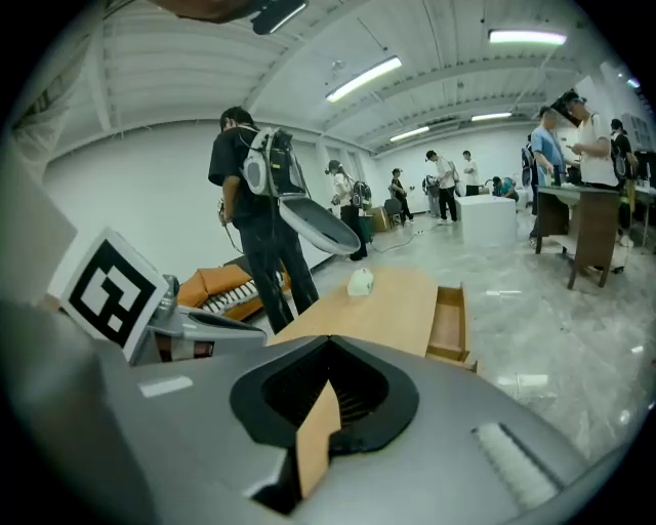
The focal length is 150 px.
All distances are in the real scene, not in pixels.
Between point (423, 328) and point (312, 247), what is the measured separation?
1920 millimetres

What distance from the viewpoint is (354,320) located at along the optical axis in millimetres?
511

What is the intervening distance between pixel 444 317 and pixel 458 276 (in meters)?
0.998

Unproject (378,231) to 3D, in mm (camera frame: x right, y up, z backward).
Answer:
(1212, 759, -3795)

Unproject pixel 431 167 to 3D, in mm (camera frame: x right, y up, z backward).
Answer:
(3010, 2815, -3763)

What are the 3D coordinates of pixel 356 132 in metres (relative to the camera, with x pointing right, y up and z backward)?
(0.672, 3.424, -3.405)

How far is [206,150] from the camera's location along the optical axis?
1.423m

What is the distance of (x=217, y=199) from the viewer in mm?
1659

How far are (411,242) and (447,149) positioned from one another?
3.581m

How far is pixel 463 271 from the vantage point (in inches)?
47.47

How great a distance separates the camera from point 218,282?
4.324 ft

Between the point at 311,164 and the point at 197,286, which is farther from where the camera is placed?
the point at 311,164

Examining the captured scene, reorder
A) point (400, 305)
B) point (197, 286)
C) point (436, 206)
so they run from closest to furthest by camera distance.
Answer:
point (400, 305) < point (197, 286) < point (436, 206)

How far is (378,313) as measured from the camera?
1.667 feet

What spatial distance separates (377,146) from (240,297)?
5.675 meters

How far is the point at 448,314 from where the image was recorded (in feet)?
1.638

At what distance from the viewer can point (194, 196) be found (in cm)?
143.6

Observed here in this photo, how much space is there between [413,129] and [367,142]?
4.336 ft

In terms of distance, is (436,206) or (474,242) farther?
(436,206)

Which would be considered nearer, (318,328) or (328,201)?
(318,328)

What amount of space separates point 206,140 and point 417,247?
3.325 metres

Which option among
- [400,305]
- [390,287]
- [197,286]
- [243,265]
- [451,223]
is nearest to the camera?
[400,305]

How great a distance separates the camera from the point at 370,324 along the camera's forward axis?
46.9 centimetres
